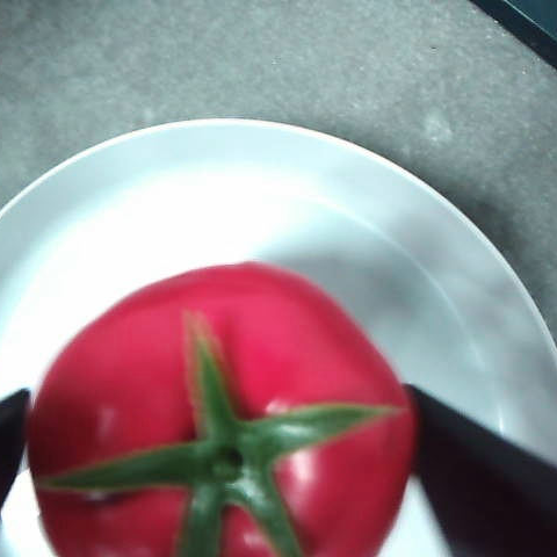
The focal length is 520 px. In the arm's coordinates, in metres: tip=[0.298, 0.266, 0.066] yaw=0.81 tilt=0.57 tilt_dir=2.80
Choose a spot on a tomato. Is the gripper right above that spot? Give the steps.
Tomato: at (218, 383)
Spot straight below the gripper: (220, 402)
Error right in the picture ≈ 0.007 m
Error up in the picture ≈ 0.007 m
Picture right, in the arm's axes = (cos(yaw), sin(yaw)) = (cos(0.81), sin(0.81)) = (0.689, 0.724)
Picture up, in the arm's axes = (-sin(yaw), cos(yaw)) = (-0.724, 0.689)
Move = error right * picture right + error up * picture up = 0.007 * (0.689, 0.724) + 0.007 * (-0.724, 0.689) = (0.000, 0.010) m
Target = tip + move = (0.298, 0.266) + (0.000, 0.010) = (0.298, 0.276) m
Length of the move = sqrt(0.000^2 + 0.010^2) = 0.010 m
Lined up (within 0.02 m)? 0.010 < 0.02, so yes
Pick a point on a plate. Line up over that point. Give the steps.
Plate: at (185, 185)
Spot straight below the gripper: (220, 402)
Error right in the picture ≈ -0.018 m
Error up in the picture ≈ 0.063 m
Picture right, in the arm's axes = (cos(yaw), sin(yaw)) = (cos(0.81), sin(0.81)) = (0.689, 0.724)
Picture up, in the arm's axes = (-sin(yaw), cos(yaw)) = (-0.724, 0.689)
Move = error right * picture right + error up * picture up = -0.018 * (0.689, 0.724) + 0.063 * (-0.724, 0.689) = (-0.058, 0.030) m
Target = tip + move = (0.298, 0.266) + (-0.058, 0.030) = (0.240, 0.296) m
Length of the move = sqrt((-0.058)^2 + 0.030^2) = 0.065 m
Lined up before the move (within 0.02 m)? 0.065 >= 0.02, so no
